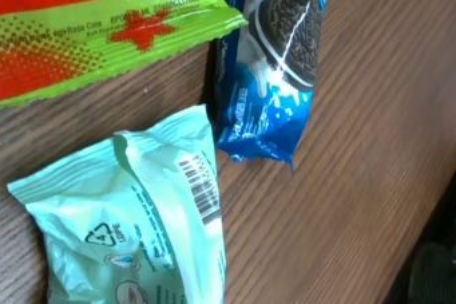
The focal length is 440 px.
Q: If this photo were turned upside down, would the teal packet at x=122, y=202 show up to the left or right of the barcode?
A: right
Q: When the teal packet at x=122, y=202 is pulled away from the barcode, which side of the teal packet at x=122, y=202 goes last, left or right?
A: right
